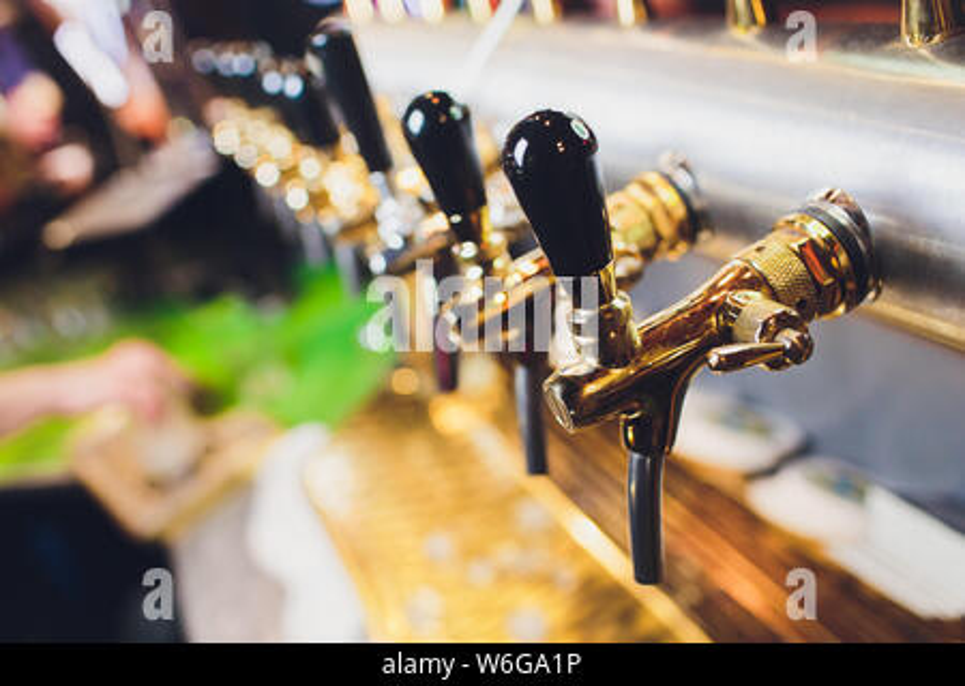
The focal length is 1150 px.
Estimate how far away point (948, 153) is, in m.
0.48
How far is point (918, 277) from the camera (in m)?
0.51
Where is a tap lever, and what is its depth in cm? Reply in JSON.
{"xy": [560, 191], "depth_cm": 43.6}
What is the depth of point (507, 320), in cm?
54.2
